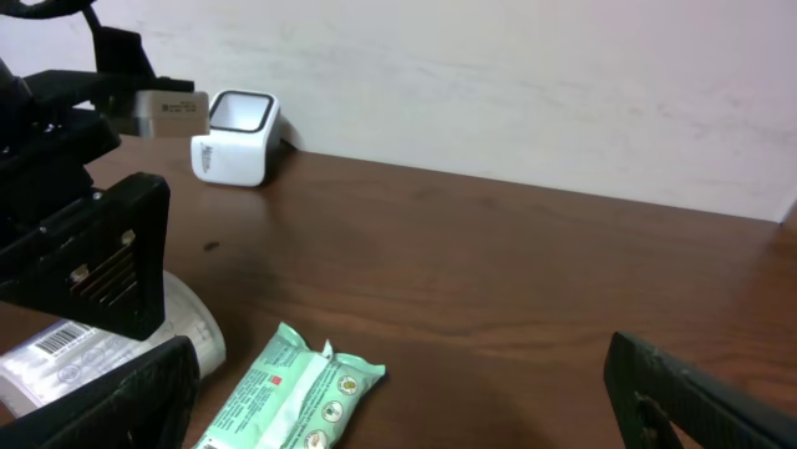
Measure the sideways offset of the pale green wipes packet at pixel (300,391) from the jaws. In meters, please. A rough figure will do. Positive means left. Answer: 0.06
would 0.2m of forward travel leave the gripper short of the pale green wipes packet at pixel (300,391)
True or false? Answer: false
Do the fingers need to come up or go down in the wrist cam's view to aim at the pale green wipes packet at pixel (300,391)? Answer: down
